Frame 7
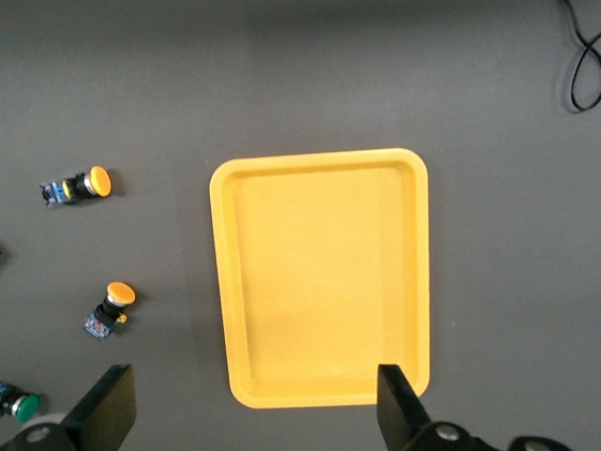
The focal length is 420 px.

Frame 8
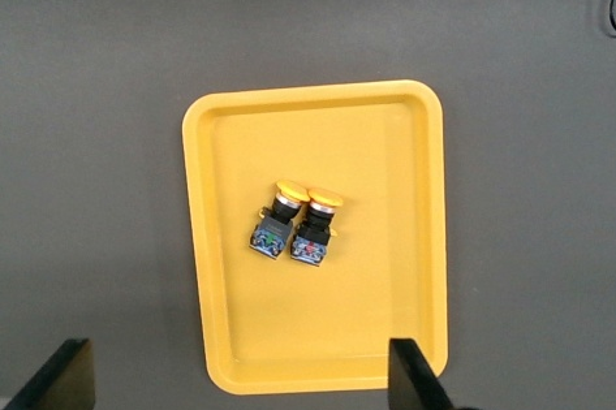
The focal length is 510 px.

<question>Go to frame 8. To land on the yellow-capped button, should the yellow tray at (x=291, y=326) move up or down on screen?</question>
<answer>Up</answer>
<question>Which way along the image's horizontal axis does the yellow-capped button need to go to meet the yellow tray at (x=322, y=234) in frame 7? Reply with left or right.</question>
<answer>Right</answer>
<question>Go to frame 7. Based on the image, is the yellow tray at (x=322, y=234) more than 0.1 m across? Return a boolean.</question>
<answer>True</answer>
